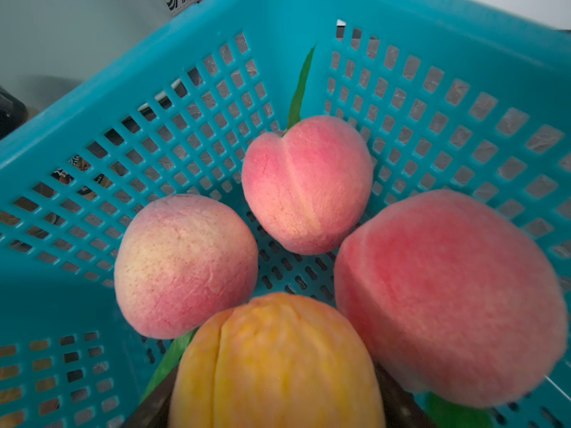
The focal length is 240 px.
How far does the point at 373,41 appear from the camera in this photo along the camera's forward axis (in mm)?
113

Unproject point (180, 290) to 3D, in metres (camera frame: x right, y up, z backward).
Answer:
(-0.048, -0.032, -0.106)

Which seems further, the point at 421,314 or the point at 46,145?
the point at 46,145

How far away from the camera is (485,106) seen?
0.312 feet

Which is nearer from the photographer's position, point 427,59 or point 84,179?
point 427,59

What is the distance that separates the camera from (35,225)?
12.3 centimetres

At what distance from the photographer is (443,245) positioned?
85mm

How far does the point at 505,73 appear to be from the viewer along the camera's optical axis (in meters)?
0.081

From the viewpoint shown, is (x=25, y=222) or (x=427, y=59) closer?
(x=427, y=59)

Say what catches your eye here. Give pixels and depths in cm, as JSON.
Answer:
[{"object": "yellow-orange peach", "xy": [276, 362], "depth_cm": 6.4}]

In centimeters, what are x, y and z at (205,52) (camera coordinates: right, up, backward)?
(-4.3, 8.1, -12.6)

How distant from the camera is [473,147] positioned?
100 millimetres

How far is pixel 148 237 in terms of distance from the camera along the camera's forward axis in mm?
109

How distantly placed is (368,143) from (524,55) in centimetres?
7.2

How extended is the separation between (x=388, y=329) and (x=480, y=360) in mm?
26

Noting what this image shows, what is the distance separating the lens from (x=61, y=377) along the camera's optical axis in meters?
0.126

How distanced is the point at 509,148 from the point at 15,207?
21.9cm

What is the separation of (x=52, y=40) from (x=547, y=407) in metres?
0.372
